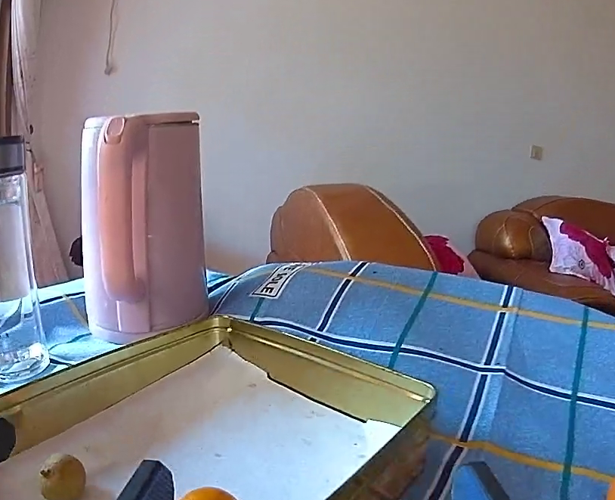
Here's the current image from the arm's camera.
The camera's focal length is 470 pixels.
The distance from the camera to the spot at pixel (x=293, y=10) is 232 centimeters.
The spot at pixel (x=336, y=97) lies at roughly 245 centimeters from the camera.
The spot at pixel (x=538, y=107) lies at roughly 259 centimeters from the camera.
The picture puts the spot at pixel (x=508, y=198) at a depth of 268 centimeters.
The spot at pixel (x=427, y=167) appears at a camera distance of 259 centimeters.
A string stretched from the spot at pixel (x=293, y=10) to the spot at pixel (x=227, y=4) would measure 35 centimeters.
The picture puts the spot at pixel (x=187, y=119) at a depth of 43 centimeters.
